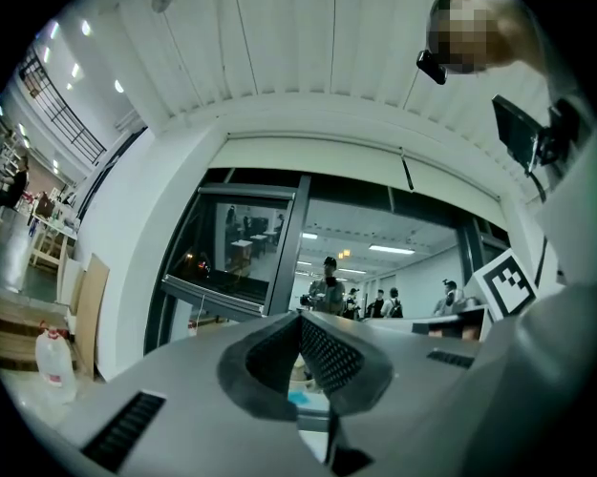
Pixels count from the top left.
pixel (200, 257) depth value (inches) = 34.0
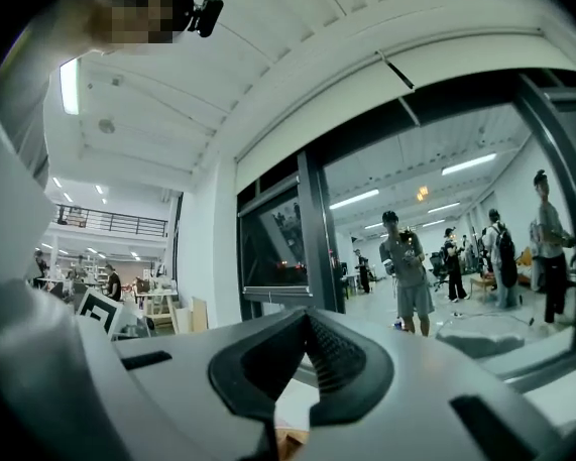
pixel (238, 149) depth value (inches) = 59.2
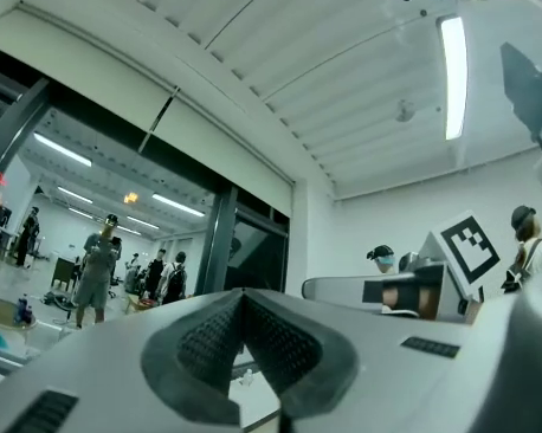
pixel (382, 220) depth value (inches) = 90.0
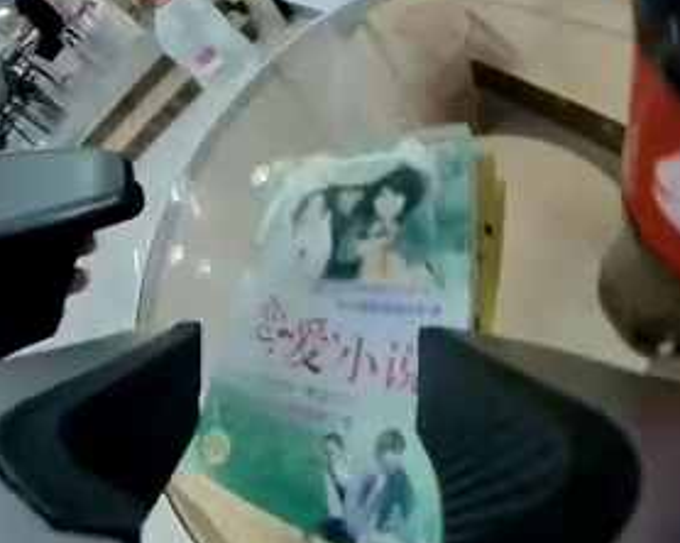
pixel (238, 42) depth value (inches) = 45.6
